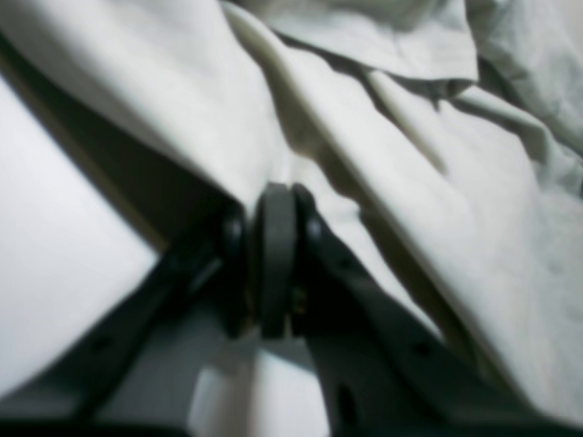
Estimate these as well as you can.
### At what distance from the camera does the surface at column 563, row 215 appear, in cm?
23.9 centimeters

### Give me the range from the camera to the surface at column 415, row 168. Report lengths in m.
0.152 meters

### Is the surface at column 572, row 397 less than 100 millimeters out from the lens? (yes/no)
no

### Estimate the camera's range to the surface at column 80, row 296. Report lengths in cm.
8.7 centimeters

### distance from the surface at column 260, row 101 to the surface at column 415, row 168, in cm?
6.9 centimeters

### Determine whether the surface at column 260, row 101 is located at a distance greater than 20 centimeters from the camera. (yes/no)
no

